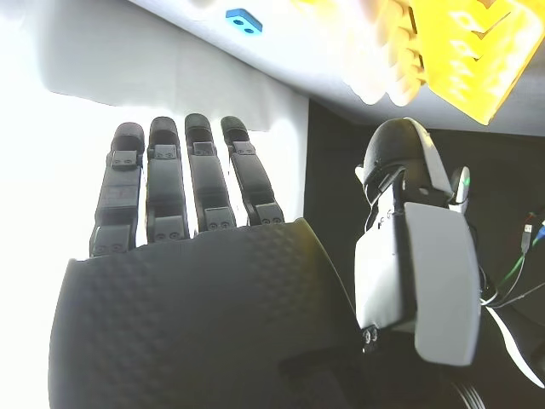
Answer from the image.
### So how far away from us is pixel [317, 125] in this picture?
27 inches.

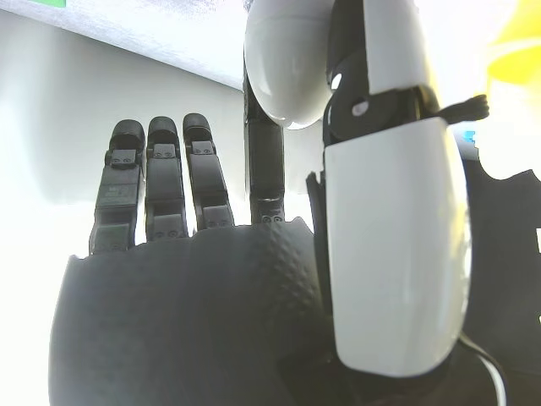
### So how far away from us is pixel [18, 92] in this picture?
9 inches.

